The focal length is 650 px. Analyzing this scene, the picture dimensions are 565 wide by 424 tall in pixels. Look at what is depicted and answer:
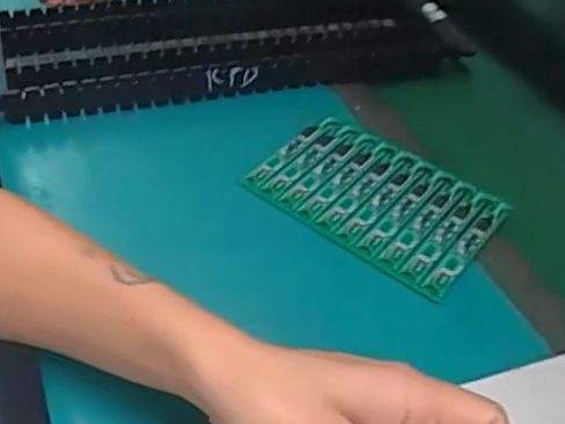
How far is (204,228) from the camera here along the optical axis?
51.3 centimetres

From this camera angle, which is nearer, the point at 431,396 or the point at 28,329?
the point at 431,396

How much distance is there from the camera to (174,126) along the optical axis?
0.55 m

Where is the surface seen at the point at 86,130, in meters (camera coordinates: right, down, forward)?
(-0.167, -0.070, 0.537)

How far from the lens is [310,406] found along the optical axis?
0.907 ft

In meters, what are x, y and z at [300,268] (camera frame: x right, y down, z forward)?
(0.011, 0.041, 0.490)

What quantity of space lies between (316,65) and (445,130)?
13.5 cm

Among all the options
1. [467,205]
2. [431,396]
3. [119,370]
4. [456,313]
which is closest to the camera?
[431,396]

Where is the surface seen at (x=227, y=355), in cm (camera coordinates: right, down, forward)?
(-2.6, 6.4, 29.2)

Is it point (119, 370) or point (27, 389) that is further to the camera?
point (27, 389)

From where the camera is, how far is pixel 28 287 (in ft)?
1.14

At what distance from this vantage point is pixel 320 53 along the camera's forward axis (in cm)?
60.4

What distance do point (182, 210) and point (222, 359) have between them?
244mm

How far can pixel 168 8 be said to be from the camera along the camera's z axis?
0.63 meters

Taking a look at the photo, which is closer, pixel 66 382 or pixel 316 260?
pixel 66 382

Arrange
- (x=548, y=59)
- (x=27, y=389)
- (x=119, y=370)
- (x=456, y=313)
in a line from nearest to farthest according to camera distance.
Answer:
1. (x=119, y=370)
2. (x=456, y=313)
3. (x=548, y=59)
4. (x=27, y=389)

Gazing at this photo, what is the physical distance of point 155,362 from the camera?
0.31m

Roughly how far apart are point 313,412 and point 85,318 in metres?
0.13

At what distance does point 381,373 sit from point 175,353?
0.301ft

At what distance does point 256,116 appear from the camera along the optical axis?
0.57 meters

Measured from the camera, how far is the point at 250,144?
544mm

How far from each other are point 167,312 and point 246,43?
35.8 centimetres

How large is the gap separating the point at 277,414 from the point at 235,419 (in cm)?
2.1
